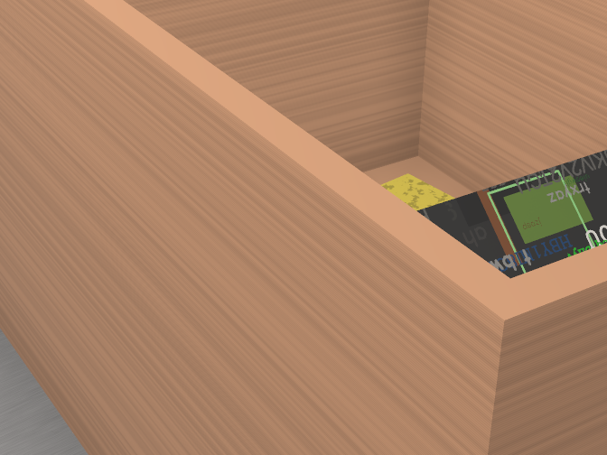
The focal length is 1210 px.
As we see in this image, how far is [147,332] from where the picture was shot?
416mm

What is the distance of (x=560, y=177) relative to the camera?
55.4cm

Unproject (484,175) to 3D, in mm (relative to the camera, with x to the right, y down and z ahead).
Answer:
(106, -30, 710)

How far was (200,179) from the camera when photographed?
344mm

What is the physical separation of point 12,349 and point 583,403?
38.2 centimetres

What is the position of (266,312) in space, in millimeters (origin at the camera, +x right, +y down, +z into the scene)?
(-10, 23, 330)

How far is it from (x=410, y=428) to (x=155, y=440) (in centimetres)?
18.2

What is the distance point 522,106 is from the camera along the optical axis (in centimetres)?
66.4

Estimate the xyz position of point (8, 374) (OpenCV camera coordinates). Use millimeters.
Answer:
(-140, 70, 572)

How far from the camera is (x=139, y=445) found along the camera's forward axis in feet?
1.504

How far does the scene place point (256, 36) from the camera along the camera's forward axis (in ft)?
2.148

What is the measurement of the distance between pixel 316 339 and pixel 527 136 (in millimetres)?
387

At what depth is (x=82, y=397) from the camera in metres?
0.508

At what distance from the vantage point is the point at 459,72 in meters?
0.704

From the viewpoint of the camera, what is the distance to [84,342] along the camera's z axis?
484 mm

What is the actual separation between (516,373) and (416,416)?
36 millimetres
